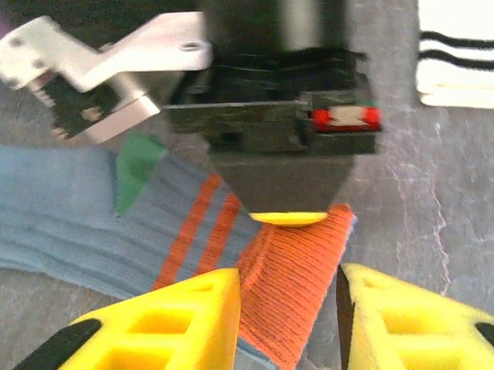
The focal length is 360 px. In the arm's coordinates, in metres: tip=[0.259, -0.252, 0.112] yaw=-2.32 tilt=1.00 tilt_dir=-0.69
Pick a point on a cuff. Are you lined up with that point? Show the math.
Cuff: pixel (286, 278)
Spot straight below the gripper: (307, 318)
Error right in the picture ≈ -0.009 m
Error up in the picture ≈ 0.017 m
Picture right, in the arm's axes = (cos(yaw), sin(yaw)) = (cos(-2.32), sin(-2.32)) = (-0.681, -0.732)
Picture up, in the arm's axes = (-sin(yaw), cos(yaw)) = (0.732, -0.681)
Move = error right · picture right + error up · picture up = -0.009 · (-0.681, -0.732) + 0.017 · (0.732, -0.681) = (0.019, -0.005) m
Goal = tip + move = (0.259, -0.252) + (0.019, -0.005) = (0.278, -0.257) m
Length of the move = √(0.019² + (-0.005)²) = 0.01965 m
Lined up (within 0.02 m)? 0.01965 < 0.02, so yes
